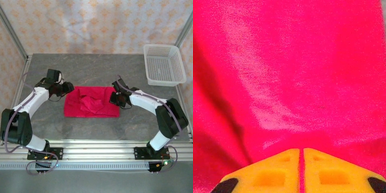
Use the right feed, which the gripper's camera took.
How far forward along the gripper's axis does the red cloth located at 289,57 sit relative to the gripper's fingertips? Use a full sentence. The approach depth from the fingertips to the red cloth located at 289,57 is about 4.5 centimetres.
